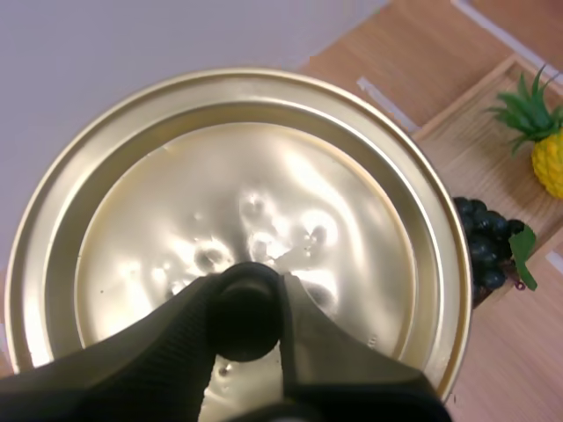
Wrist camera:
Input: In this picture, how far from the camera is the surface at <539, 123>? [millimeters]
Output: 306mm
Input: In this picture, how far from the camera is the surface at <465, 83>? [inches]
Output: 15.0in
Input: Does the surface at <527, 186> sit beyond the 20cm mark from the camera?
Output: yes
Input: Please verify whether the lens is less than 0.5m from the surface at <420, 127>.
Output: yes
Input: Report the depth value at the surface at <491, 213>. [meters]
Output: 0.285m
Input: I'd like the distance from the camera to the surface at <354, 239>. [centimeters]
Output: 15.5cm
